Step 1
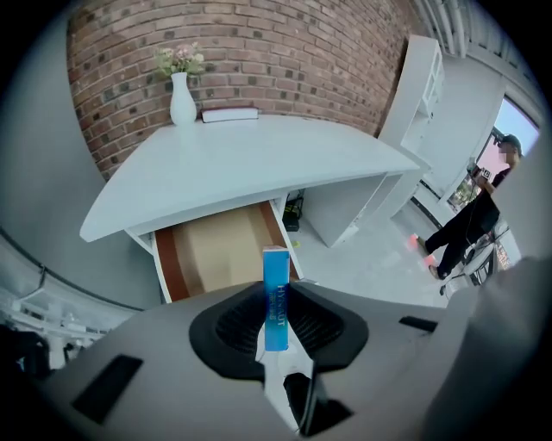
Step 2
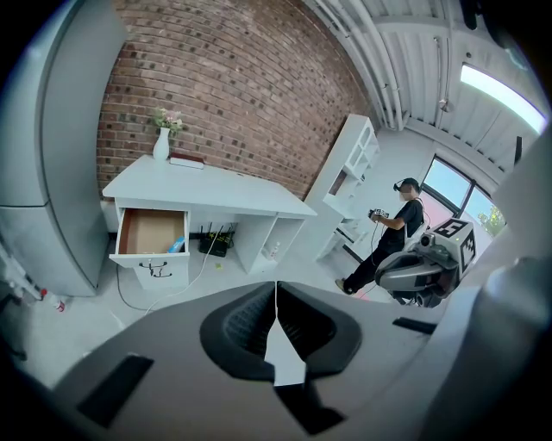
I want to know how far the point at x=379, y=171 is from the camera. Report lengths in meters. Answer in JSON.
{"estimate_m": 2.386}
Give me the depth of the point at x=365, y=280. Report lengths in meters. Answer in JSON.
{"estimate_m": 1.401}
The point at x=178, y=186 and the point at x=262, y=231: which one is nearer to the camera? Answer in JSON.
{"estimate": "point at x=178, y=186"}
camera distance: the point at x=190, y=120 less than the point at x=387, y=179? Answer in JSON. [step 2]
{"estimate": true}
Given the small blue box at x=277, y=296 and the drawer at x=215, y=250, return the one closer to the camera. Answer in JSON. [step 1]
{"estimate": "small blue box"}
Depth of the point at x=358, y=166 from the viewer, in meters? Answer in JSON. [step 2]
{"estimate_m": 2.081}
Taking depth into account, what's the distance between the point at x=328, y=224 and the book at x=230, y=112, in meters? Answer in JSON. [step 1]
{"estimate_m": 0.981}
